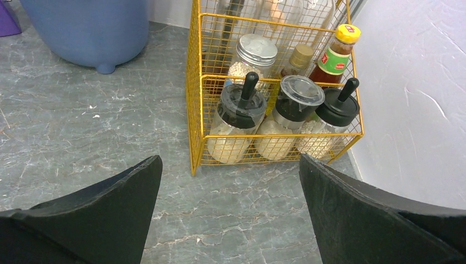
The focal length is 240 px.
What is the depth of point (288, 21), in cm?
36.5
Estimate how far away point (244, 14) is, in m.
0.352
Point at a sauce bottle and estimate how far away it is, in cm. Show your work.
Position in the image: (332, 63)
Edges: (327, 49), (348, 61)
Apparent span = √((348 − 327)² + (61 − 49)²) = 24 px
Actual span ≈ 3.6 cm
Distance from the camera = focal length × actual span ÷ apparent span = 240 × 3.6 ÷ 24 = 36.0 cm
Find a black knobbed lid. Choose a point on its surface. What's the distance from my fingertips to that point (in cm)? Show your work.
Where the fingertips would meet: at (229, 160), depth ≈ 14.9 cm
Black knobbed lid: at (338, 110), depth ≈ 34.4 cm
Forward = object depth − fingertip depth = 34.4 − 14.9 = 19.5 cm
Right of the fingertips ≈ 15.7 cm
Down from the fingertips ≈ -4.9 cm
Straight-line distance = √(forward² + right² + down²) = √(19.5² + 15.7² + (-4.9)²) = 25.5 cm
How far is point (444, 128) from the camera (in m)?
0.371
